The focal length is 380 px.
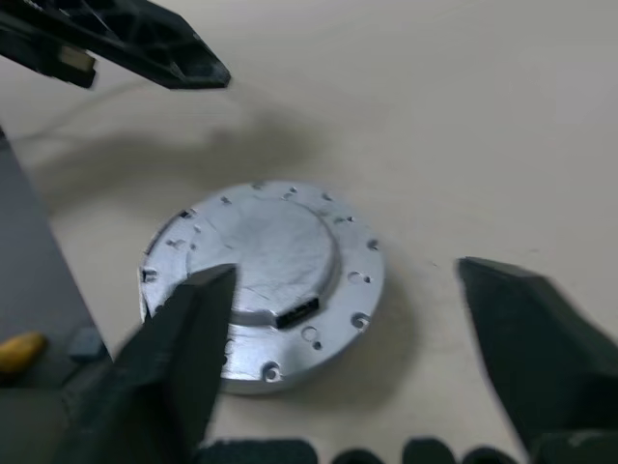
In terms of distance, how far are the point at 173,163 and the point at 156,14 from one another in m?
0.103

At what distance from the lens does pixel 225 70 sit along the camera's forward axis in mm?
164

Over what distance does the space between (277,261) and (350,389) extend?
0.057 m

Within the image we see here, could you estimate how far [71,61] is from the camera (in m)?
0.171

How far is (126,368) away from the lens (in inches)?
2.36

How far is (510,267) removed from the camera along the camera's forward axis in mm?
87

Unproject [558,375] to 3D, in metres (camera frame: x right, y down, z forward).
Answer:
(0.043, 0.024, 0.064)

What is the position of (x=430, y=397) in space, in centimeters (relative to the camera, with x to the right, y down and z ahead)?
(4.7, 6.2, 14.1)

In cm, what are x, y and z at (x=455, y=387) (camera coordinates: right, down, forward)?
(5.7, 5.9, 14.3)

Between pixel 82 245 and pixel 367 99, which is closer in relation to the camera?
pixel 82 245

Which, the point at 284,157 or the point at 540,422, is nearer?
the point at 540,422

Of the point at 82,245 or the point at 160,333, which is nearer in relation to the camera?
the point at 160,333

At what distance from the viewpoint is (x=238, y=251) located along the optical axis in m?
0.148

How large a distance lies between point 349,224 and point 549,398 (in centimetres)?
10.3

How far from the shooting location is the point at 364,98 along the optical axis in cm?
26.7

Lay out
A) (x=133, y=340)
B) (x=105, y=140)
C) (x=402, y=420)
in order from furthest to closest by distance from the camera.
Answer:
(x=105, y=140), (x=402, y=420), (x=133, y=340)

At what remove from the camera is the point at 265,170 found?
22.8 cm

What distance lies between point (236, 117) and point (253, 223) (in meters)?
0.137

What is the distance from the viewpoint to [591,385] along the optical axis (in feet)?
0.195

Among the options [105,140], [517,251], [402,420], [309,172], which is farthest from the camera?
[105,140]

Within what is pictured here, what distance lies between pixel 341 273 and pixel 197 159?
0.141 metres

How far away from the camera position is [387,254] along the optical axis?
184 mm
